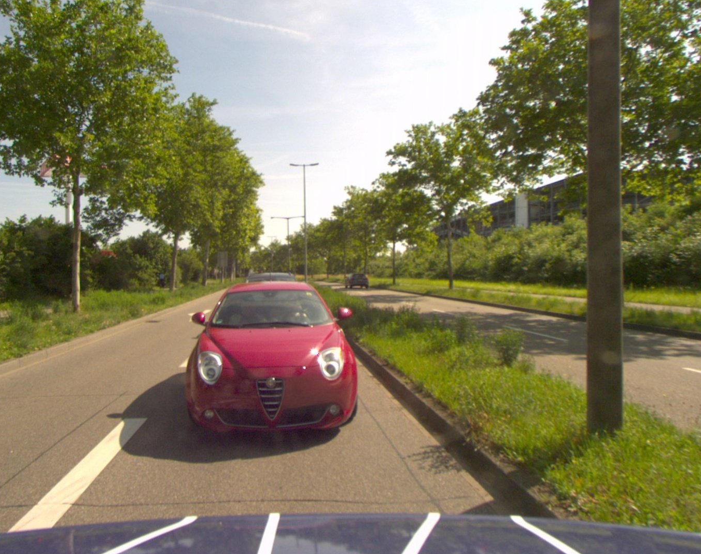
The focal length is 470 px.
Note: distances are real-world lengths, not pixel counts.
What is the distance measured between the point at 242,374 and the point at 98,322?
10.7 metres

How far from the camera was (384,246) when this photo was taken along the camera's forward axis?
58.7m

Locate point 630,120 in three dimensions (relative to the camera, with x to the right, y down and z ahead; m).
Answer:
(1.88, -1.08, 3.63)

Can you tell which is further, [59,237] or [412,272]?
[412,272]

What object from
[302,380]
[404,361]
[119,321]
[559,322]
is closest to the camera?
[302,380]

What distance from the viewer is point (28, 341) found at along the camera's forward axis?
9248 millimetres

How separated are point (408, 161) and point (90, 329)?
2456cm

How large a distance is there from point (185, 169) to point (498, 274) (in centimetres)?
3575

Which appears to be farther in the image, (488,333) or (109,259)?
(109,259)

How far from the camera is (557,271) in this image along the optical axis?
1564 inches

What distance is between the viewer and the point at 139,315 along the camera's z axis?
1489cm

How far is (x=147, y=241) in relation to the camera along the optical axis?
1912 inches

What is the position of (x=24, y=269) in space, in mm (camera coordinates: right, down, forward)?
(-17523, -398, 22721)

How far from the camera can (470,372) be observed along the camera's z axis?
6091 mm

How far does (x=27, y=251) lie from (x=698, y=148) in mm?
26397

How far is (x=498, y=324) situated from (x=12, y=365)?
1341 centimetres

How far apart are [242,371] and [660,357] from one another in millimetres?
9213

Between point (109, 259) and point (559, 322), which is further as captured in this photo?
point (109, 259)

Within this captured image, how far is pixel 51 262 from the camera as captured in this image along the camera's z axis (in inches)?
1034

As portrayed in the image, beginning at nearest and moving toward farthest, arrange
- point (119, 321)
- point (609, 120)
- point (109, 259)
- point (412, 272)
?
point (609, 120) < point (119, 321) < point (109, 259) < point (412, 272)

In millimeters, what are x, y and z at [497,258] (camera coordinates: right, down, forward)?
(14096, -1856, 50445)

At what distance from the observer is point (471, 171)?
30805 millimetres

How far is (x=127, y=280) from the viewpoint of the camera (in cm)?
3877
